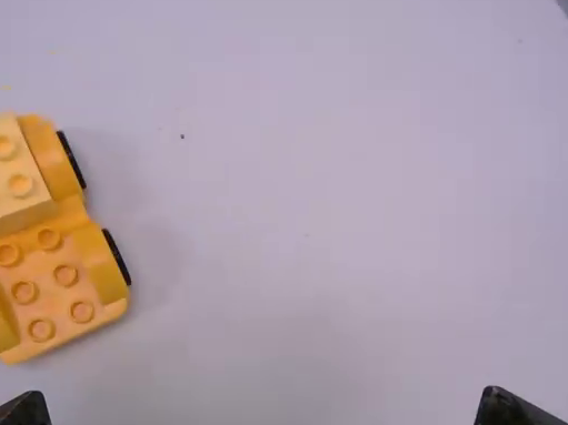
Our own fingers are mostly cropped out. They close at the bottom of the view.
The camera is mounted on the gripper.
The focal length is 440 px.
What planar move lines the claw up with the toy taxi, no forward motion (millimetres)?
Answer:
96 to the left and 7 up
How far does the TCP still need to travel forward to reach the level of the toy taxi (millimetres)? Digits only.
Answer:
84
